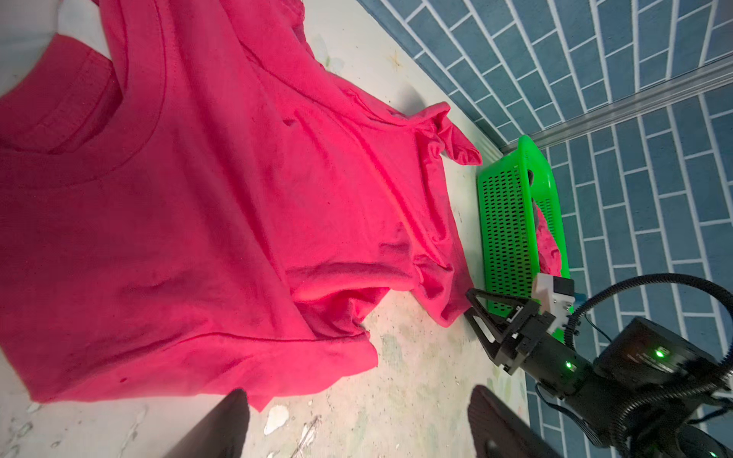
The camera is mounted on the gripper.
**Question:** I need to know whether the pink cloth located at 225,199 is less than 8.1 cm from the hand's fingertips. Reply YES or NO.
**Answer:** NO

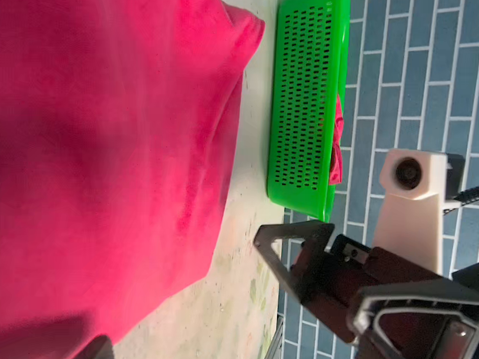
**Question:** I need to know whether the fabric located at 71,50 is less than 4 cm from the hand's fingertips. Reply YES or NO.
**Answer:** NO

